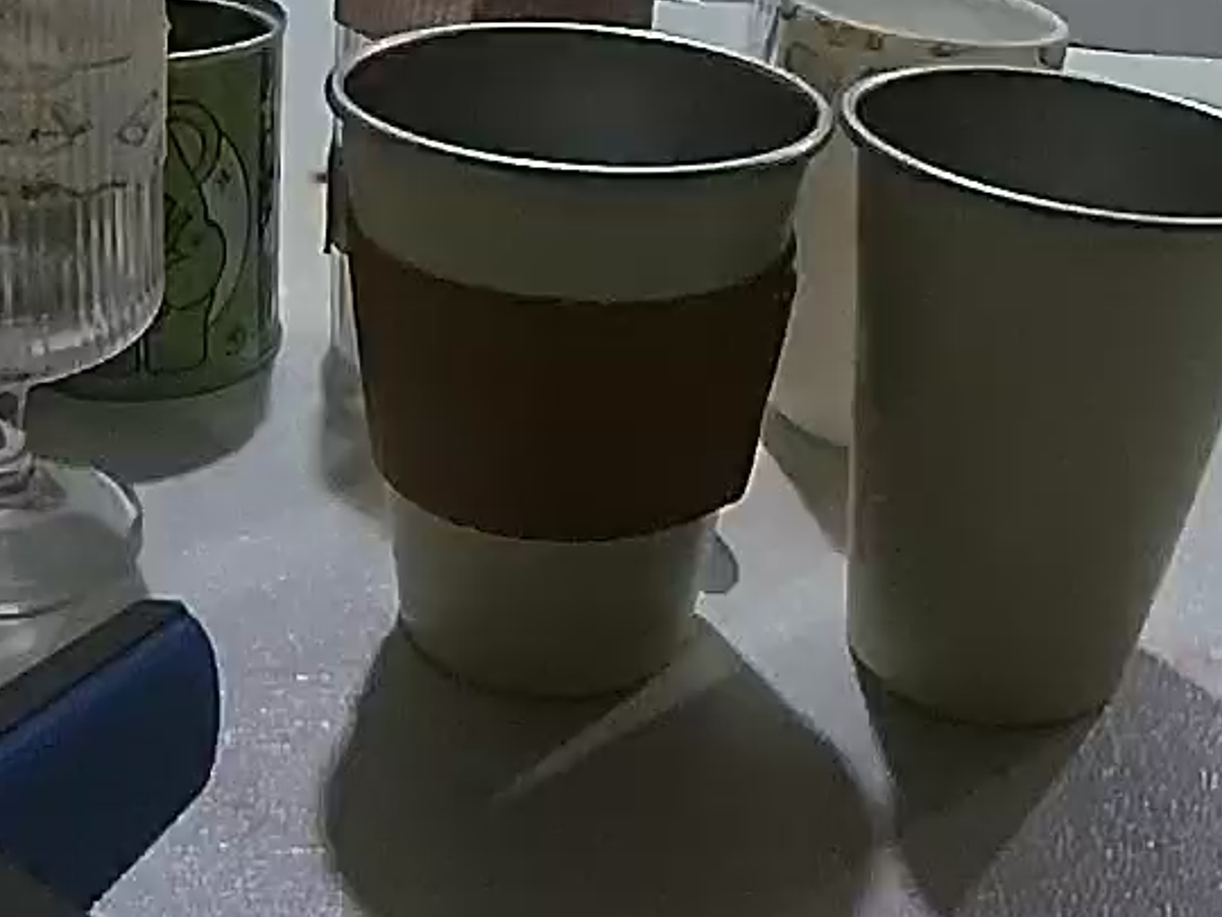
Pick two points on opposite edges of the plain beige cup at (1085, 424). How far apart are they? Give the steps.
Actual size ≈ 12.0 cm
Edge pixels: (1081, 78), (1090, 712)
Size in the image = sqrt((1090 - 1081)^2 + (712 - 78)^2) = 634 px
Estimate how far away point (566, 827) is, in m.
0.264
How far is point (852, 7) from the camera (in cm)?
39.0
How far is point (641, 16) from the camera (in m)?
0.385
